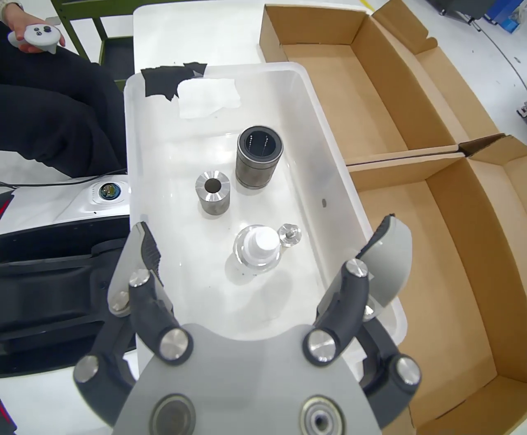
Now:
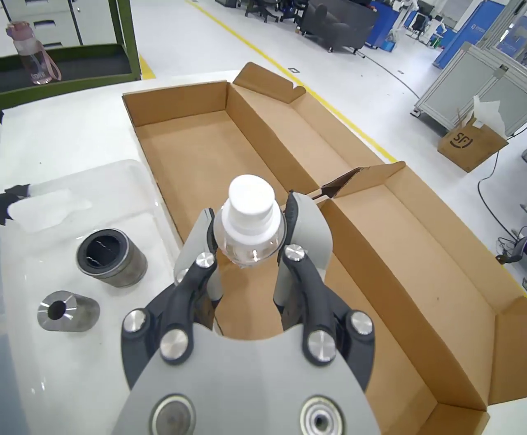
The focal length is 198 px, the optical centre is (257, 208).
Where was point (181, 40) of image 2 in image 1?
out of view
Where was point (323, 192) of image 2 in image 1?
[460, 149]
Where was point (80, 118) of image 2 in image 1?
[209, 26]
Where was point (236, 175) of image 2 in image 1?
[358, 114]
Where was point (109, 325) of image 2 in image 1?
[236, 216]
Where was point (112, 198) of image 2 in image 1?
[258, 103]
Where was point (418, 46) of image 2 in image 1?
out of view
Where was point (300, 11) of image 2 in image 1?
out of view
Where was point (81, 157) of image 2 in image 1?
[213, 64]
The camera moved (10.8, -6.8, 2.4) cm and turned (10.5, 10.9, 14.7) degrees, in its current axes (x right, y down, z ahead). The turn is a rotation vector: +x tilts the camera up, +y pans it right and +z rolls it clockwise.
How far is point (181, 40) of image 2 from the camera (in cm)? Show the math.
Same point in image 1: out of view, so can't triangulate
Depth by eye: about 207.6 cm
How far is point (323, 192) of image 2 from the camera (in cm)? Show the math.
Same point in image 1: (460, 149)
Lens distortion: too large to triangulate
Depth by eye: about 29.3 cm
